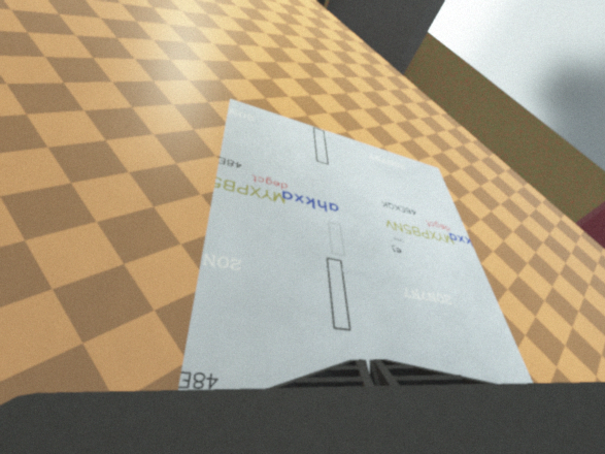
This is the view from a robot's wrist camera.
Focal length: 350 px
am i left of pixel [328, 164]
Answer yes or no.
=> no
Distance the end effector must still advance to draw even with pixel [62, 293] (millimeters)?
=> 47 millimetres
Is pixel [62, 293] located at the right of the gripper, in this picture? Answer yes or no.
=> no
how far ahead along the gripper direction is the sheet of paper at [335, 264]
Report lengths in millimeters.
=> 120 millimetres
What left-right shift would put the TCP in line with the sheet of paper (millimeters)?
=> left 7 millimetres
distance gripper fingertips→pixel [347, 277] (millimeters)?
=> 116 millimetres
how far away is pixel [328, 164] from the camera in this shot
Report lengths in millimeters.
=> 279 millimetres
